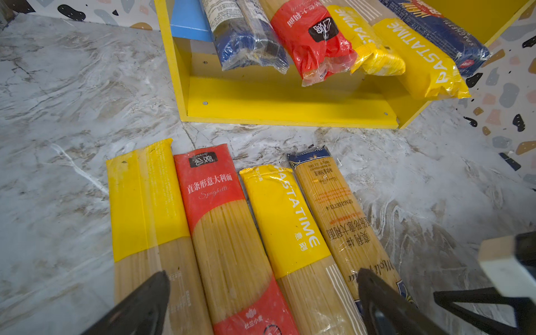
Estimate the width of the lettered yellow pack at (294, 243): is it above 4 centimetres?
(A) No
(B) Yes
Answer: (B)
In comparison with the lettered yellow pack at (294, 243), is the plain yellow pack at (432, 80) positioned left or right in the photo?
(A) left
(B) right
Answer: (B)
What should the robot do to move the plain yellow pack at (432, 80) to where the red pack at (317, 45) is? Give the distances along the camera's left/right, up/down and forward/back.
(A) right 15.2 centimetres; down 2.6 centimetres; back 2.3 centimetres
(B) left 15.2 centimetres; down 2.6 centimetres; back 2.3 centimetres
(C) right 15.2 centimetres; up 2.6 centimetres; back 2.3 centimetres
(D) left 15.2 centimetres; up 2.6 centimetres; back 2.3 centimetres
Answer: (D)
